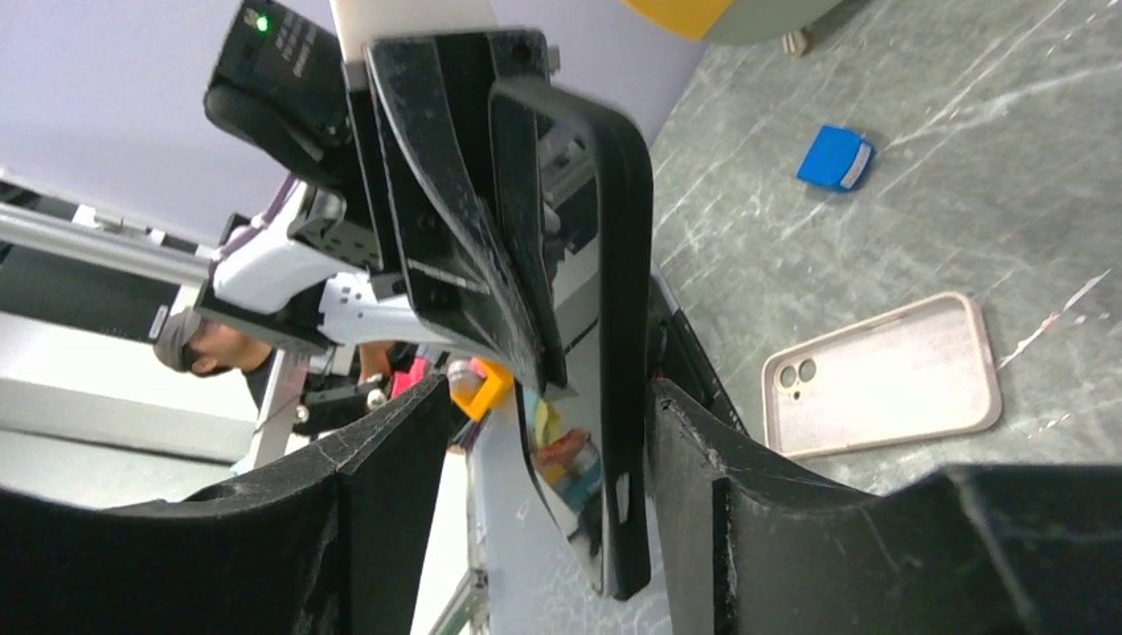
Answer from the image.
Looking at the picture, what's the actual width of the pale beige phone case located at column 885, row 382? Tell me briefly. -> Width-wise, the pale beige phone case located at column 885, row 382 comes in at 7.7 centimetres.
